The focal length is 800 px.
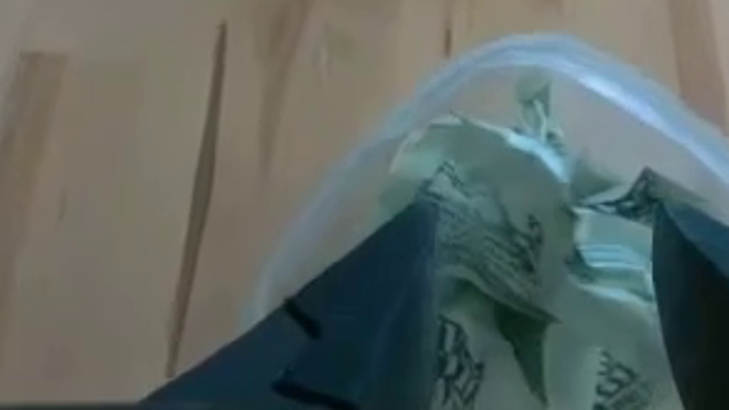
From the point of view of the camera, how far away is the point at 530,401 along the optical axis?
0.129 metres

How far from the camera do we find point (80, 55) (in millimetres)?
195

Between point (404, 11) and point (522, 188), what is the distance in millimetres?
91

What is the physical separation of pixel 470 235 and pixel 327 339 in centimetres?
6.4

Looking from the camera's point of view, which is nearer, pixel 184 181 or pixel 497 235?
pixel 497 235

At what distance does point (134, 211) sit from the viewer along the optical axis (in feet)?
0.599

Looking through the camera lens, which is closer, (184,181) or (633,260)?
(633,260)

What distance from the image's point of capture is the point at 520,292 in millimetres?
129

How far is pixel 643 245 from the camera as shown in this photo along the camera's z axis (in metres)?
0.126

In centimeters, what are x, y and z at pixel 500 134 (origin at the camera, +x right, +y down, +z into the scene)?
(2.2, -1.2, 13.1)

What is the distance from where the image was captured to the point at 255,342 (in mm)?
71

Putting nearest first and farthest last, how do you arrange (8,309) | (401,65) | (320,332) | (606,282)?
(320,332) → (606,282) → (8,309) → (401,65)

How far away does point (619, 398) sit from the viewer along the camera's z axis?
0.130 metres

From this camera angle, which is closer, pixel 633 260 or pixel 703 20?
pixel 633 260

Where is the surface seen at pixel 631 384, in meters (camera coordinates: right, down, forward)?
(0.043, 0.029, 0.129)

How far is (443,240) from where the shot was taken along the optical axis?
13.3 cm

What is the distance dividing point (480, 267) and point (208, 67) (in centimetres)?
9.5

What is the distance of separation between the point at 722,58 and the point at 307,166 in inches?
4.56

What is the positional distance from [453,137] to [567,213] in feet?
0.074

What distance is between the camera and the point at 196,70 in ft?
0.641

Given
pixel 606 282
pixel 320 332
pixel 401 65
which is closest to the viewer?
pixel 320 332

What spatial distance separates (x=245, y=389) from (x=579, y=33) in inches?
6.59

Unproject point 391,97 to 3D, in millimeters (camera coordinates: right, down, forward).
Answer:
(7, -26, 196)
